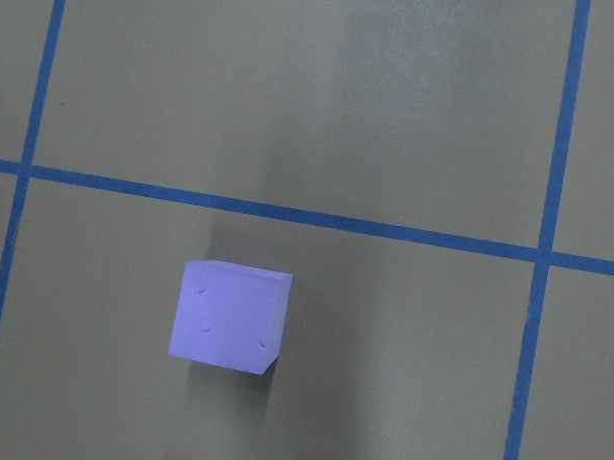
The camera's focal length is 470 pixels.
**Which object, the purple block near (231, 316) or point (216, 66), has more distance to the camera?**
Point (216, 66).

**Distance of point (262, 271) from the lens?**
33.5 cm.

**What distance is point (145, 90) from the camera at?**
37.2 cm.

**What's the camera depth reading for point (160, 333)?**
36.2 cm.

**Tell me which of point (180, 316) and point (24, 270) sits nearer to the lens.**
Point (180, 316).

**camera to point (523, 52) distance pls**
33.8 cm.

